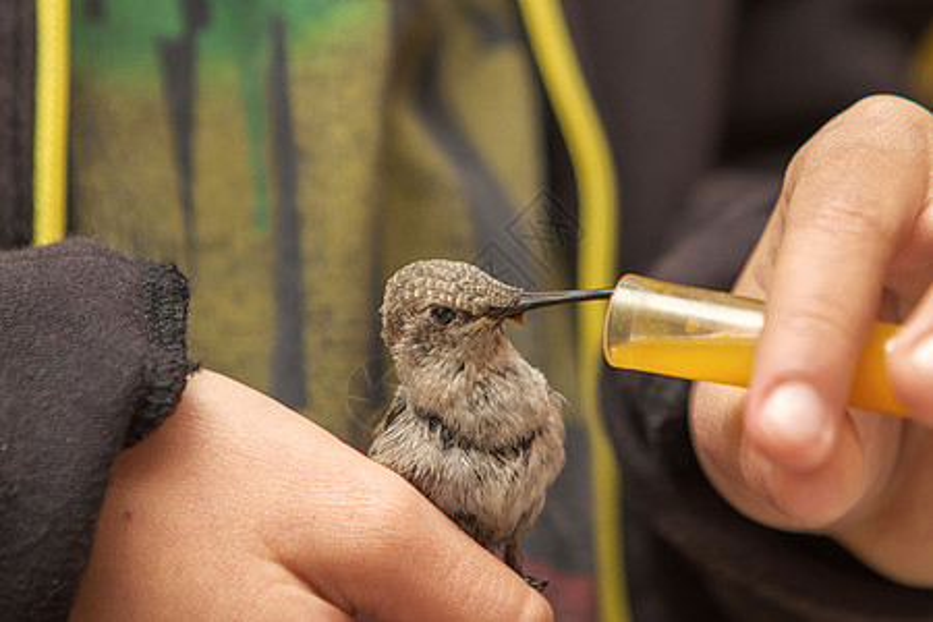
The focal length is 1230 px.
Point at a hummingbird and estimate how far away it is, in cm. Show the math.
Pixel: (469, 401)
Edge pixels: (440, 260), (535, 587)
Size in the image = sqrt((535 - 440)**2 + (587 - 260)**2) = 341 px
Real size ~ 5.4 cm
Distance = focal length * real size / size in the image = 1230 * 5.4 / 341 = 19.5 cm
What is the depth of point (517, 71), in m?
0.25
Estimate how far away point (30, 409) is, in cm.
17.6
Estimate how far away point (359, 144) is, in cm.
24.9
